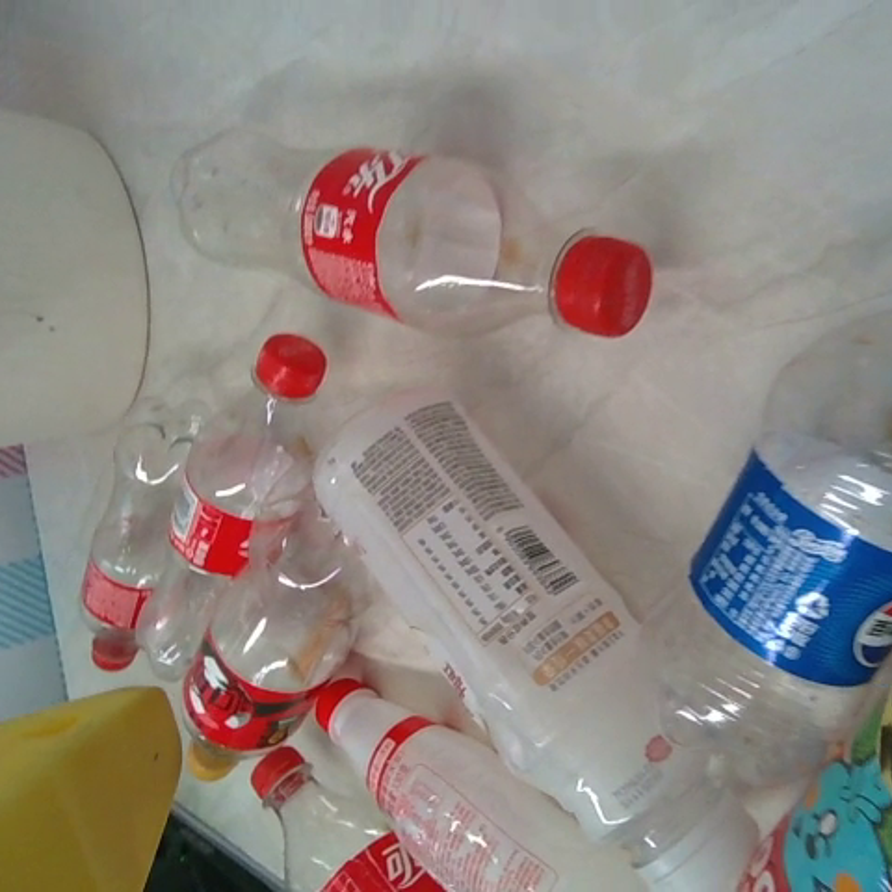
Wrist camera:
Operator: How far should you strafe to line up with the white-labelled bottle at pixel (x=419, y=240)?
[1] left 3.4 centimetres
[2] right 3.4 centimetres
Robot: [1] left 3.4 centimetres
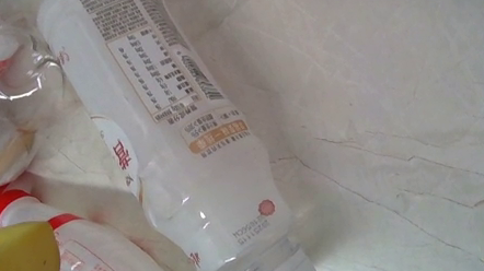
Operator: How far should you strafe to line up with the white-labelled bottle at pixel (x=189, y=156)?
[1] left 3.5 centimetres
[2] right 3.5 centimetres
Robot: [1] left 3.5 centimetres
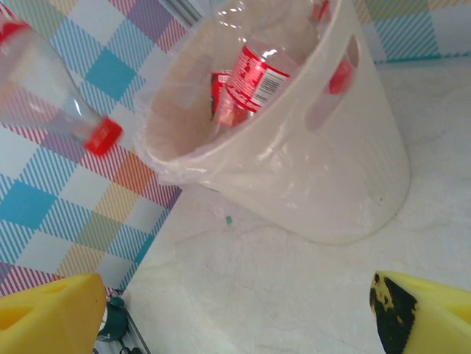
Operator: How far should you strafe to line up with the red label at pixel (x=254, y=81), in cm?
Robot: Right 1.7 centimetres
